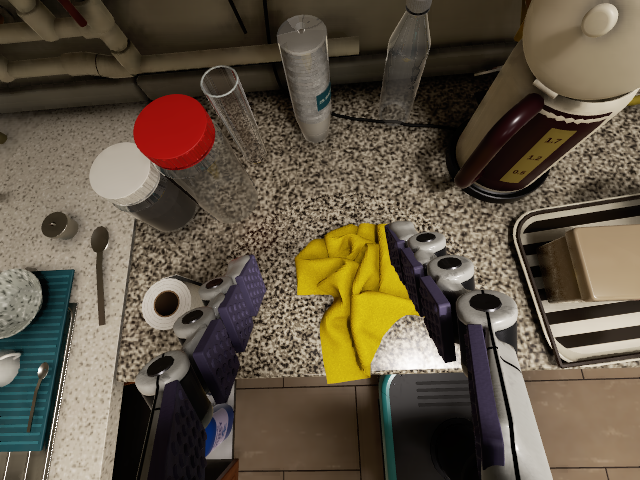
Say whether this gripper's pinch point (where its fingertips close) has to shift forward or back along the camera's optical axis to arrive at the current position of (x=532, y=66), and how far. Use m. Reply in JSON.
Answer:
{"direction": "forward", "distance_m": 0.195}

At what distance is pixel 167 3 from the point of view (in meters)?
0.502

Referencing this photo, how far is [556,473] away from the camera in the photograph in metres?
1.174

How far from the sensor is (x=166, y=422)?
75mm

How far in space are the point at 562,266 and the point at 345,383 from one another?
40.97 inches

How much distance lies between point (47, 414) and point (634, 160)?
1.084 metres

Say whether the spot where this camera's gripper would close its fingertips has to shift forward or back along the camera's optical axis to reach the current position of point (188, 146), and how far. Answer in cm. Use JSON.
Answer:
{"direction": "forward", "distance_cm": 22.5}

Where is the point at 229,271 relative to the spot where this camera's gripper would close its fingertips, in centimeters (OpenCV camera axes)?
(-4.4, -0.1, 0.1)

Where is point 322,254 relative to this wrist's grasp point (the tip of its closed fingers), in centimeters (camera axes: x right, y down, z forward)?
(0.3, 0.9, 38.8)

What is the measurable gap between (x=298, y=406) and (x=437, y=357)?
3.222 ft

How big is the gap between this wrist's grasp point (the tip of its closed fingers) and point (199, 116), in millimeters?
323

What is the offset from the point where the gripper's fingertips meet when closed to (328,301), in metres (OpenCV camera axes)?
(0.013, 0.088, 0.387)

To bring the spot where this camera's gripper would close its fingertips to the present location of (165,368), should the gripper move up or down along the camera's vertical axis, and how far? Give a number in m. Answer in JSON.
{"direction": "down", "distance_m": 0.021}

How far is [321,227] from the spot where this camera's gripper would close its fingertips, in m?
0.426

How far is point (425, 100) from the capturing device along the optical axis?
2.065 ft

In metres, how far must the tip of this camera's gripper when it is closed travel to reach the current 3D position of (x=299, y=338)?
0.403

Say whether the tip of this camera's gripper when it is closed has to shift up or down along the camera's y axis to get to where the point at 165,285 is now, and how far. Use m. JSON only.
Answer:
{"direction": "down", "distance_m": 0.049}

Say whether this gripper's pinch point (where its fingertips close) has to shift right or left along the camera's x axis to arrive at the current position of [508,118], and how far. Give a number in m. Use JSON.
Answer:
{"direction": "right", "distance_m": 0.213}

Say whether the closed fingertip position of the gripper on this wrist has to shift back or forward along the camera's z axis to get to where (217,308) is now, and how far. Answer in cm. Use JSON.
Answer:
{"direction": "back", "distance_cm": 2.7}

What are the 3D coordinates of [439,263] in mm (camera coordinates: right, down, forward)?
(41, 8, 109)
